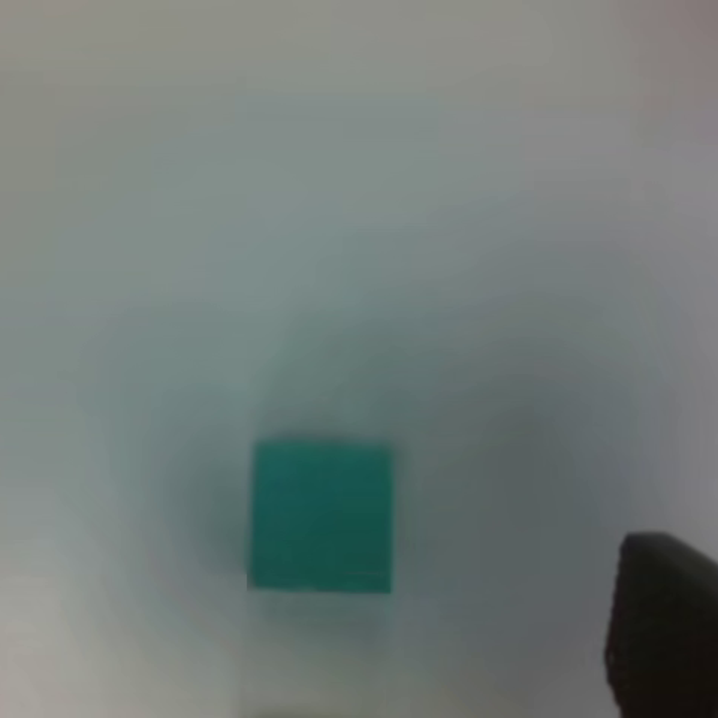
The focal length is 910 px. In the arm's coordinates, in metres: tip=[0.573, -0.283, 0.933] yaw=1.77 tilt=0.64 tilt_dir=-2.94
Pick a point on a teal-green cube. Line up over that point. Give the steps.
Teal-green cube: pixel (322, 516)
Spot straight below the gripper: (241, 584)
Error right in the picture ≈ 0.021 m
Error up in the picture ≈ 0.018 m
Picture right, in the arm's axes = (cos(yaw), sin(yaw)) = (cos(1.77), sin(1.77)) = (-0.198, 0.980)
Picture up, in the arm's axes = (-sin(yaw), cos(yaw)) = (-0.980, -0.198)
Move = error right × picture right + error up × picture up = 0.021 × (-0.198, 0.980) + 0.018 × (-0.980, -0.198) = (-0.022, 0.017) m
New position = tip + move = (0.573, -0.283) + (-0.022, 0.017) = (0.551, -0.266) m
Distance to move = √((-0.022)² + 0.017²) = 0.028 m
Already lined up (within 0.02 m)? 0.028 ≥ 0.02, so no
